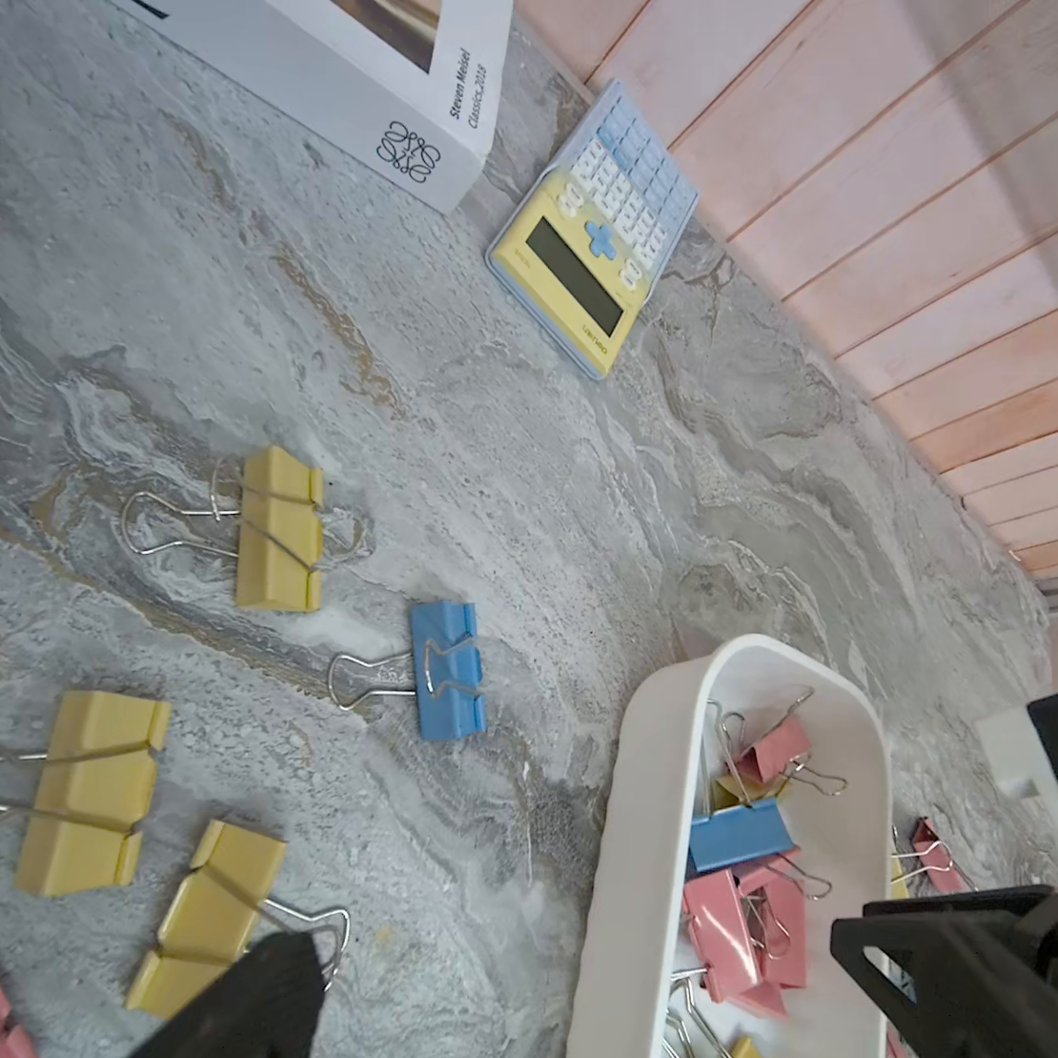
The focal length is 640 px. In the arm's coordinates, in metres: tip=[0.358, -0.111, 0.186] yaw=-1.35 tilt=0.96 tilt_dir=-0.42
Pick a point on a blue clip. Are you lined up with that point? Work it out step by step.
Blue clip: at (446, 657)
Spot straight below the gripper: (300, 841)
Offset right in the image ≈ 0.039 m
Offset up in the image ≈ 0.061 m
Image right, in the arm's axes = (cos(yaw), sin(yaw)) = (cos(-1.35), sin(-1.35)) = (0.219, -0.976)
Image up, in the arm's axes = (-sin(yaw), cos(yaw)) = (0.976, 0.219)
Move = offset right * image right + offset up * image up = 0.039 * (0.219, -0.976) + 0.061 * (0.976, 0.219) = (0.068, -0.025) m
Target = tip + move = (0.358, -0.111) + (0.068, -0.025) = (0.426, -0.136) m
Distance to move = sqrt(0.068^2 + (-0.025)^2) = 0.072 m
Lined up (within 0.02 m)? 0.072 >= 0.02, so no
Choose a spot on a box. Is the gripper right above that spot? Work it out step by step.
Box: at (382, 73)
Spot straight below the gripper: (300, 841)
Offset right in the image ≈ -0.013 m (as if seen from straight overhead; perspective puts the point's pixel right of the landing spot)
Offset up in the image ≈ 0.258 m
Image right, in the arm's axes = (cos(yaw), sin(yaw)) = (cos(-1.35), sin(-1.35)) = (0.219, -0.976)
Image up, in the arm's axes = (-sin(yaw), cos(yaw)) = (0.976, 0.219)
Move = offset right * image right + offset up * image up = -0.013 * (0.219, -0.976) + 0.258 * (0.976, 0.219) = (0.249, 0.069) m
Target = tip + move = (0.358, -0.111) + (0.249, 0.069) = (0.607, -0.042) m
Distance to move = sqrt(0.249^2 + 0.069^2) = 0.258 m
Lined up (within 0.02 m)? 0.258 >= 0.02, so no
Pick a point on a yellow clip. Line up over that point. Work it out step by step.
Yellow clip: at (96, 780)
Spot straight below the gripper: (300, 841)
Offset right in the image ≈ -0.059 m
Offset up in the image ≈ 0.021 m
Image right, in the arm's axes = (cos(yaw), sin(yaw)) = (cos(-1.35), sin(-1.35)) = (0.219, -0.976)
Image up, in the arm's axes = (-sin(yaw), cos(yaw)) = (0.976, 0.219)
Move = offset right * image right + offset up * image up = -0.059 * (0.219, -0.976) + 0.021 * (0.976, 0.219) = (0.008, 0.062) m
Target = tip + move = (0.358, -0.111) + (0.008, 0.062) = (0.366, -0.049) m
Distance to move = sqrt(0.008^2 + 0.062^2) = 0.063 m
Lined up before moving (within 0.02 m)? 0.063 >= 0.02, so no
